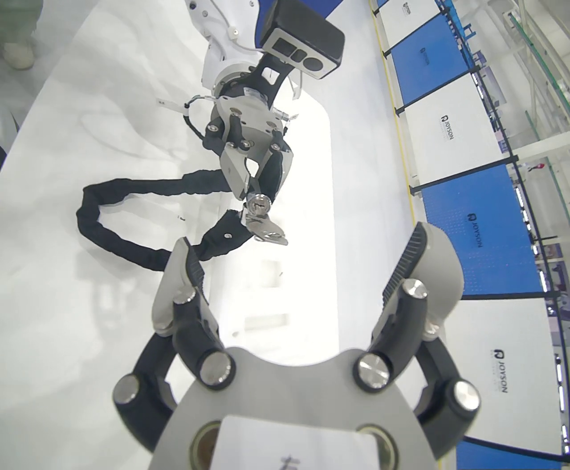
(1) Order the point at x=156, y=273 and the point at x=335, y=54 by distance to the camera: which is closest?
1) the point at x=335, y=54
2) the point at x=156, y=273
Solution: 1
(2) the point at x=142, y=334 or the point at x=503, y=398 nearer to camera
1) the point at x=142, y=334
2) the point at x=503, y=398
Solution: 1
(3) Which of the point at x=420, y=136 and the point at x=504, y=387 is the camera farther from?
1) the point at x=420, y=136
2) the point at x=504, y=387
Solution: 1
(4) So how far away from us is the point at x=502, y=44 in this picture?
1) 0.92 metres
2) 1.64 metres
3) 5.25 metres
4) 2.94 metres
Solution: 4
(5) I'm wondering how far the point at x=335, y=54 is from the point at x=503, y=398.
1) 2.97 metres
2) 4.40 metres
Solution: 1
